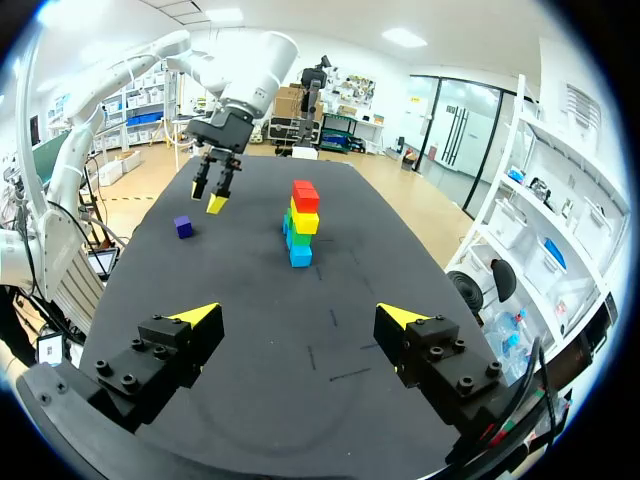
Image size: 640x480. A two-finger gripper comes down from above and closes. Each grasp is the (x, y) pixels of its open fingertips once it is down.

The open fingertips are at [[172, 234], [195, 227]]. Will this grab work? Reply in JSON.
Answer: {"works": true}

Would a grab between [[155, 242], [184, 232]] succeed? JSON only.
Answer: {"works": false, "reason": "finger_hits_object"}

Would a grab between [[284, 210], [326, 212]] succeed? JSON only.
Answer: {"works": true}

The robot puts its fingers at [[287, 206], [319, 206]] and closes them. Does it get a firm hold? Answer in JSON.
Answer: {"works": true}

